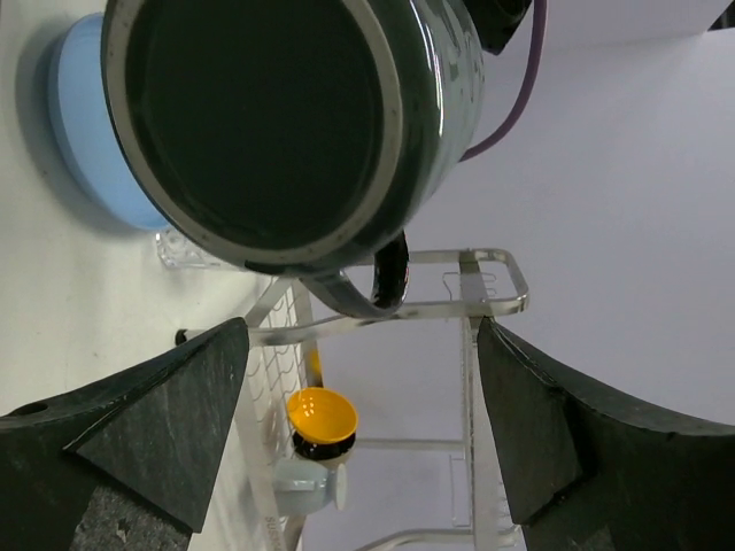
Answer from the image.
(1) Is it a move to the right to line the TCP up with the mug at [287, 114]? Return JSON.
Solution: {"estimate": false}
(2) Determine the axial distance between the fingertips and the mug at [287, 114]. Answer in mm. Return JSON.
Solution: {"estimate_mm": 6}
